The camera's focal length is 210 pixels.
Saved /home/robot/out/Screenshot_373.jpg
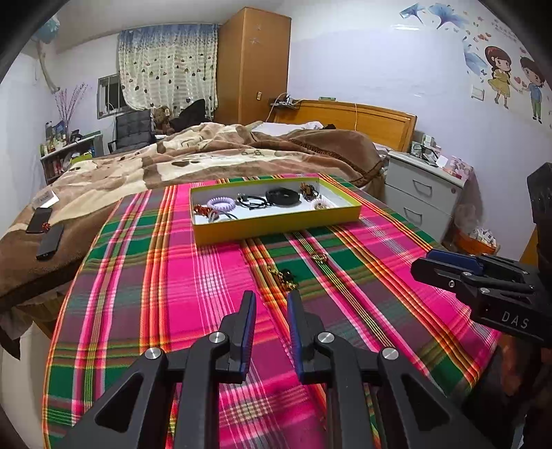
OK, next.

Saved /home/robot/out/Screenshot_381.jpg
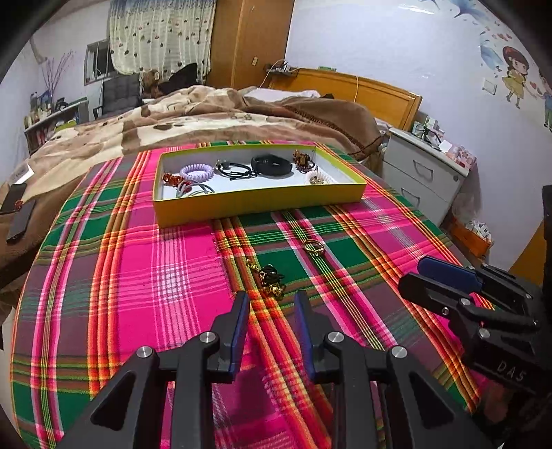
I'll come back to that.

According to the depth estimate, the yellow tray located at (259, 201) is 9 inches from the camera.
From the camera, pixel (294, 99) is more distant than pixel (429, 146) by 13 inches.
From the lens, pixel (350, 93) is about 46 inches away.
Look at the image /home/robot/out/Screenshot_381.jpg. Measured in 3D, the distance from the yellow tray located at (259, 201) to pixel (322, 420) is 8 inches.
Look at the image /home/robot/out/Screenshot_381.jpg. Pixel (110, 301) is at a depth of 5 inches.
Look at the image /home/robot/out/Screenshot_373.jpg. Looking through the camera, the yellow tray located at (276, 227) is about 12 inches away.
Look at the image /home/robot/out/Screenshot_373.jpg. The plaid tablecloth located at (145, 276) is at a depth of 9 inches.
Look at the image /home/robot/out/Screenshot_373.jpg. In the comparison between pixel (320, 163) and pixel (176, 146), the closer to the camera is pixel (320, 163).
